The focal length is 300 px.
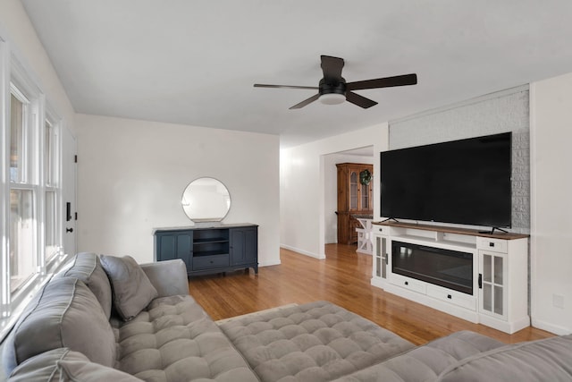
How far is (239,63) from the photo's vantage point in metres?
2.63

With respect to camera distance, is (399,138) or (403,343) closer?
(403,343)

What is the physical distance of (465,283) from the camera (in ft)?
10.8

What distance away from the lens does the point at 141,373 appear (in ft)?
4.62

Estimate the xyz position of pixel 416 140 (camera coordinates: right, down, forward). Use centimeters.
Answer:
(182, -71, 418)

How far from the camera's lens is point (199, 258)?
183 inches

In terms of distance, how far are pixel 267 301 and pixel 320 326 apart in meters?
1.92

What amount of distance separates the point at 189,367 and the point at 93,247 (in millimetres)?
3780

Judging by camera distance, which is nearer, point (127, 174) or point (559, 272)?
point (559, 272)

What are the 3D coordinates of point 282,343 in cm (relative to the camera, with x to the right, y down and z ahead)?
(-2, 89, 176)

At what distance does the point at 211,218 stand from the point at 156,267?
249 centimetres

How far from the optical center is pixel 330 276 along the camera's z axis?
192 inches

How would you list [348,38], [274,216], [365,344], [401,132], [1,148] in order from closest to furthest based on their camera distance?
[1,148]
[365,344]
[348,38]
[401,132]
[274,216]

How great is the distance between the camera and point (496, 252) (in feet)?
9.82

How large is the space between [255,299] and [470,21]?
3.52 meters

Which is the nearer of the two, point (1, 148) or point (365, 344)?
point (1, 148)

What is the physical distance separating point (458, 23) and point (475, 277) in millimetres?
2498

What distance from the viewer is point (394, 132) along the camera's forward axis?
4.46m

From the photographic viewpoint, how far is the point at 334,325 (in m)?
2.02

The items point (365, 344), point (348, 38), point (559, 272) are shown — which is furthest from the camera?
point (559, 272)

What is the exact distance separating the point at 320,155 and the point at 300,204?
127cm

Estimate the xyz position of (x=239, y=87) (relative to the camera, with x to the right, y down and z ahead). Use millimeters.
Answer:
(-492, -1108, 3195)

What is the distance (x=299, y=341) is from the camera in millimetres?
1780
